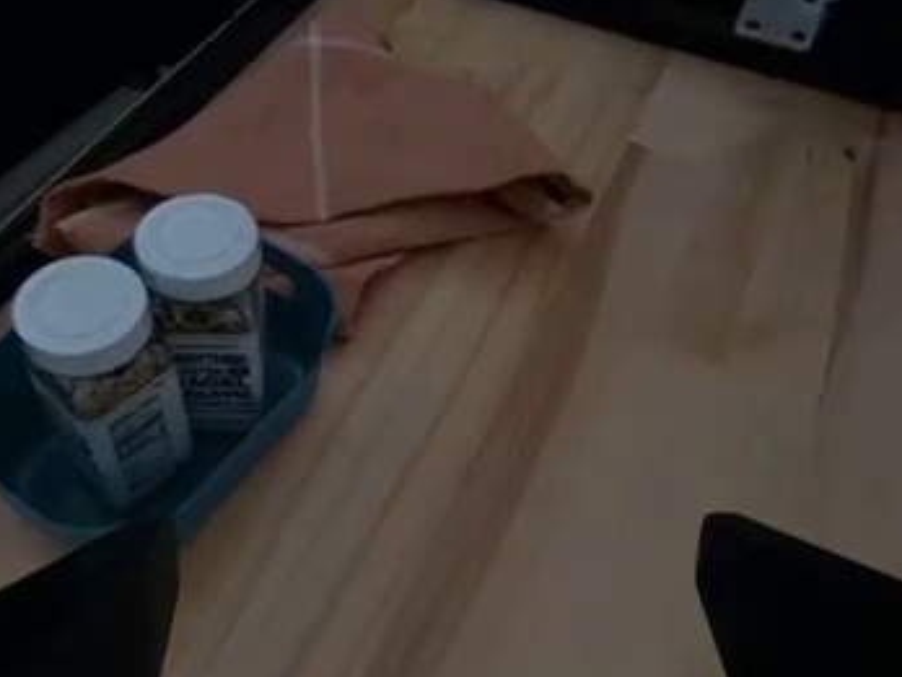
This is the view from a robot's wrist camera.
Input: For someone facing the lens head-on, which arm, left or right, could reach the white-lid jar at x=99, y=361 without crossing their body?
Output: right
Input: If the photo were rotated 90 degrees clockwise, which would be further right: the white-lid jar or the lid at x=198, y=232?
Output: the lid
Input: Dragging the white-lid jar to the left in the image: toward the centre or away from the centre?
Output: away from the centre
